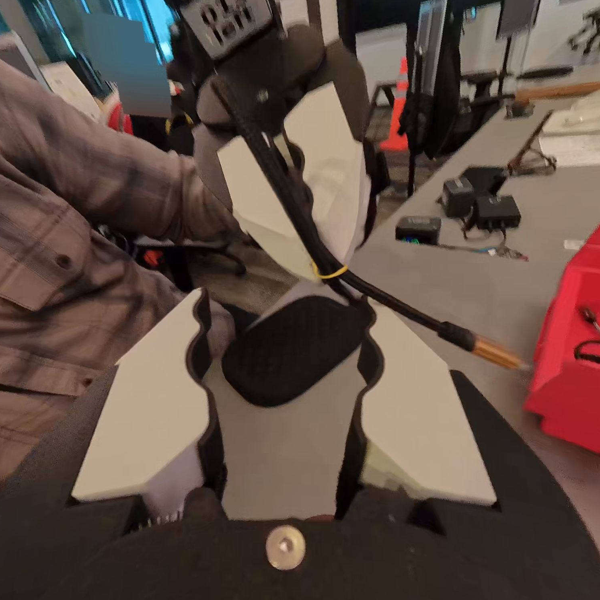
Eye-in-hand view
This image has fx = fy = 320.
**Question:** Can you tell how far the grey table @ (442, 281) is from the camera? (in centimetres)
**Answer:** 47.7 cm.

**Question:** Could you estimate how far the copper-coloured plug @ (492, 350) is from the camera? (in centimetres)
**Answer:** 13.5 cm.

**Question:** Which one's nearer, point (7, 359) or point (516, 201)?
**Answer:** Point (7, 359).

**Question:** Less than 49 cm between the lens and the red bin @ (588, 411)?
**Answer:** Yes.

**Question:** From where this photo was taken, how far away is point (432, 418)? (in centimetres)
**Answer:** 7.5 cm.

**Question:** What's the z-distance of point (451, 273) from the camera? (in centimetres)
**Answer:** 48.9 cm.

